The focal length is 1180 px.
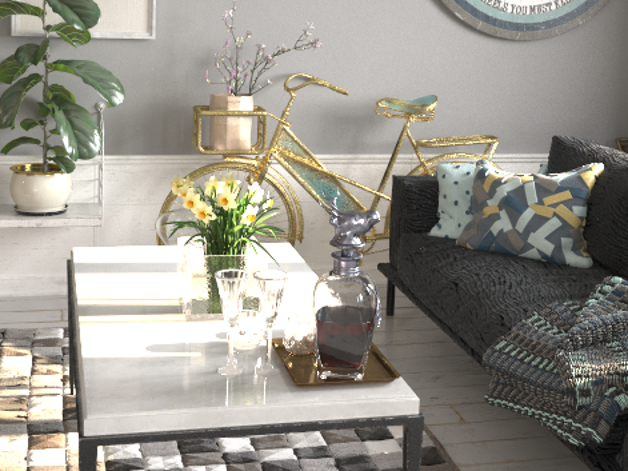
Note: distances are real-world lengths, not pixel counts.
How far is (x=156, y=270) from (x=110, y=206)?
1.59 metres

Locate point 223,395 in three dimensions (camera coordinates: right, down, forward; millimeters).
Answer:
(-192, 339, 2594)

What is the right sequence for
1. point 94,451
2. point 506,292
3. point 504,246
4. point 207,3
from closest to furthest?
point 94,451 → point 506,292 → point 504,246 → point 207,3

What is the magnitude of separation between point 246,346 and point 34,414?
1.19 m

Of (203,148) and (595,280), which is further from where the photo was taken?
(203,148)

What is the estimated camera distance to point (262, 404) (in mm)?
2549

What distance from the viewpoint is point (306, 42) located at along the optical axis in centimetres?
512

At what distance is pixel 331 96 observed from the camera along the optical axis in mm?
5205

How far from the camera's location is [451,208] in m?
4.58

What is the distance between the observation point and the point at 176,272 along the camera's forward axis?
3.56 m

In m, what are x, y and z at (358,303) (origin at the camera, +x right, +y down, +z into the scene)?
(0.10, 0.15, 2.64)

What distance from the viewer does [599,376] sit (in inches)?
118

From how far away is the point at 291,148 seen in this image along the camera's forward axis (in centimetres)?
502

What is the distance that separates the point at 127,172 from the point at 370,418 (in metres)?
2.73

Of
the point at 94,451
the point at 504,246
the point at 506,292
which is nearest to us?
the point at 94,451

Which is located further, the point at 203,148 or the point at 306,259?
the point at 306,259

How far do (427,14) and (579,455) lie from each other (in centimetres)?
263

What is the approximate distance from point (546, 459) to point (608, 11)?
8.53 ft

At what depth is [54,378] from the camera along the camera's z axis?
4.09 metres

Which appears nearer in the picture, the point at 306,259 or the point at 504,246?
the point at 504,246

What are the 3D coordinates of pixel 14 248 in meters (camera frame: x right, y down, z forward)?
(-1.25, 0.05, 5.06)

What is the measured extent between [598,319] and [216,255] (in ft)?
3.52

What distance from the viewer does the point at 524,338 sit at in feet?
11.3
